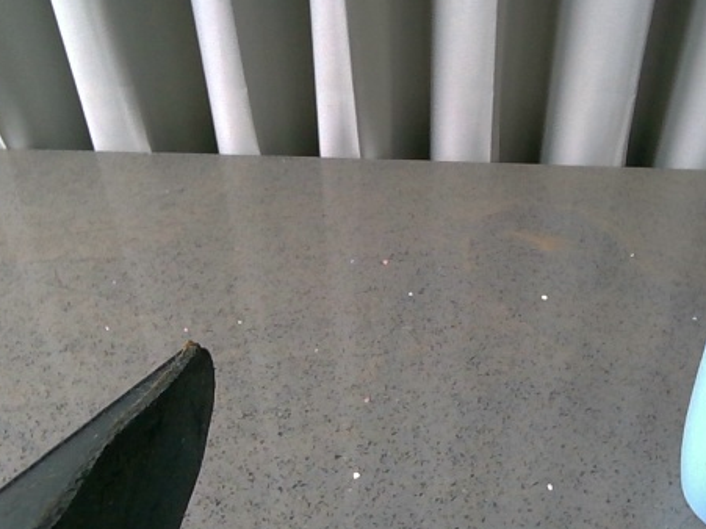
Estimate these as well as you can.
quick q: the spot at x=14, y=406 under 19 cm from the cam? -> No
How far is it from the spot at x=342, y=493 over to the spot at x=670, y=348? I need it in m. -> About 0.26 m, straight-line.
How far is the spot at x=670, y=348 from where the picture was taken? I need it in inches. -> Maybe 18 in.
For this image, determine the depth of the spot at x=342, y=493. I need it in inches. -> Roughly 14 in.
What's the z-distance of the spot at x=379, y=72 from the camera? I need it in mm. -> It's roughly 656 mm from the lens.
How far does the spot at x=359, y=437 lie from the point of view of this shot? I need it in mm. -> The depth is 397 mm.
